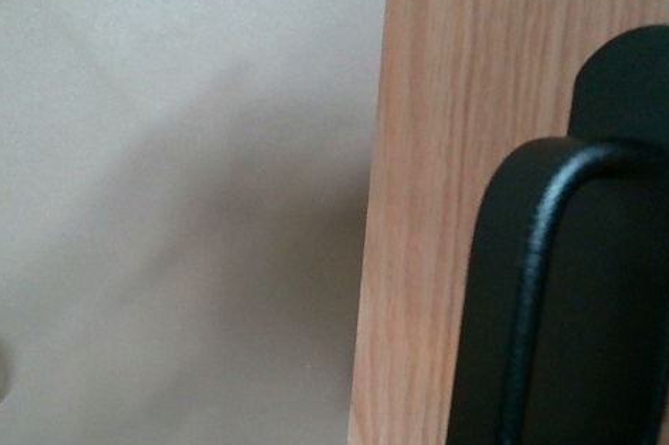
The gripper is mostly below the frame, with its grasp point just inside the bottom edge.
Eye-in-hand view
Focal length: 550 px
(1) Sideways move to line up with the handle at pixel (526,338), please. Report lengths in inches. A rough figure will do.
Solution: right: 2
